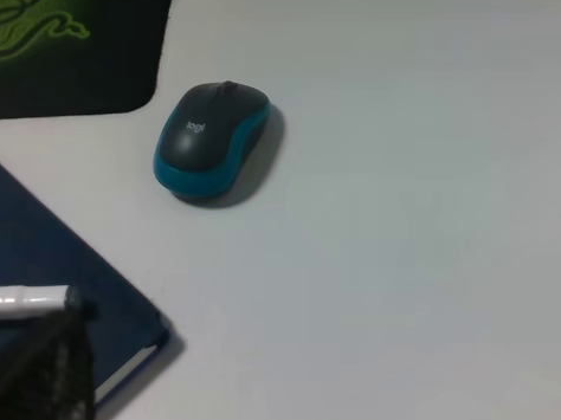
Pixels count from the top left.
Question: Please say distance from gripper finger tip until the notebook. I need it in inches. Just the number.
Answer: 13.6

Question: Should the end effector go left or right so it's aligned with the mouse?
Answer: left

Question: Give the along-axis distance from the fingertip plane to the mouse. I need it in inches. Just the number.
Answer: 12.1

